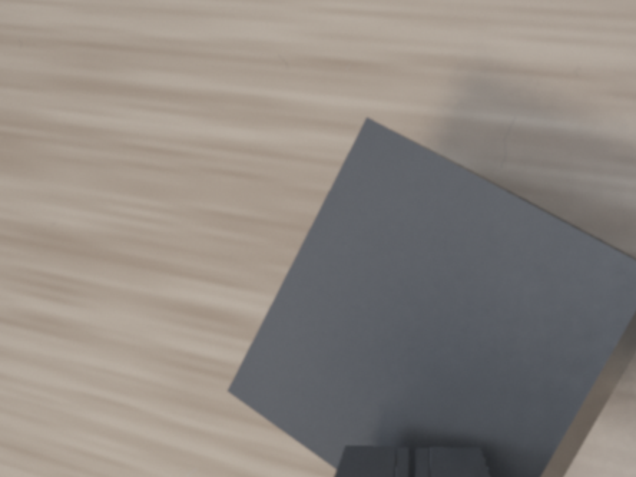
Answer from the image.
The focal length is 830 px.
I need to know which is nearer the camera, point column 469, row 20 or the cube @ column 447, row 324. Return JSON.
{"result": "cube @ column 447, row 324"}
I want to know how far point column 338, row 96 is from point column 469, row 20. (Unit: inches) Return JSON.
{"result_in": 1.6}
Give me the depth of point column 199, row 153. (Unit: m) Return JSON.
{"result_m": 0.242}
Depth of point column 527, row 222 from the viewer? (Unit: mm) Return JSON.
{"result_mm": 138}
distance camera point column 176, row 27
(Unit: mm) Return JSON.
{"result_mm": 249}
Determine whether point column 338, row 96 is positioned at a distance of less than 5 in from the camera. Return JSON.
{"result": false}
